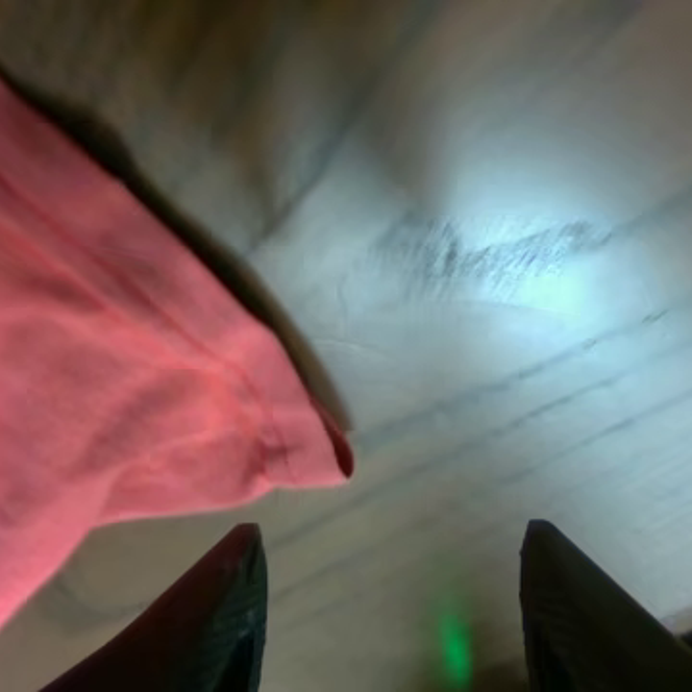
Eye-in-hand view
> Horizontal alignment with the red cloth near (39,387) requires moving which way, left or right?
left
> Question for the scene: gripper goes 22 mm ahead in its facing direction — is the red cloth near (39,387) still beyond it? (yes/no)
yes
